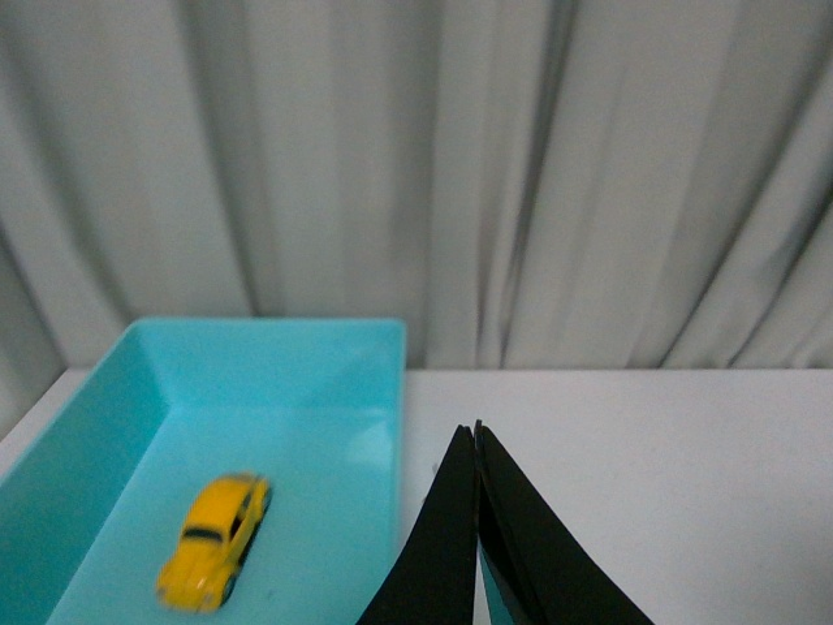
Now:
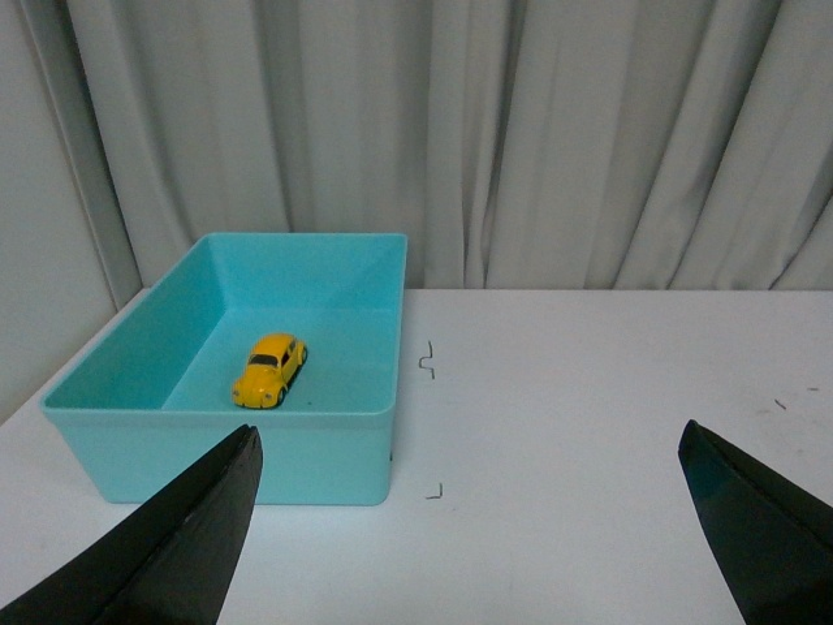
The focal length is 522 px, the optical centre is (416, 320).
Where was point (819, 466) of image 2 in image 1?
[801, 475]
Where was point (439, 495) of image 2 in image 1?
hidden
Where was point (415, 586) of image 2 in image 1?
hidden
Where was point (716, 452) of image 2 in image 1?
on the gripper
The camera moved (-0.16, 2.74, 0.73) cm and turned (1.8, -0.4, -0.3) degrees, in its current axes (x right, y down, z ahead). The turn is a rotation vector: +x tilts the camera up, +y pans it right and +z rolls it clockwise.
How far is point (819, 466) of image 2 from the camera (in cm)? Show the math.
In image 1: (801, 475)
Lens distortion: small
Corrected for the turn = (801, 475) rotated by (-1.8, 0.4, 0.3) degrees = (810, 496)
Disparity in y = 496 - 466 = 30 px
Pixels from centre = 496 - 320 = 176 px
Depth = (focal length * move down - pixels from centre * move ahead) / disparity = (522 * 2.74 - 176 * 0.73) / 30 = (1430.28 - 128.48) / 30 = 1301.8 / 30 = 43.4 cm
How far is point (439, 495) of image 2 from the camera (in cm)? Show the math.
In image 1: hidden, so can't triangulate
Depth by eye: about 40.7 cm
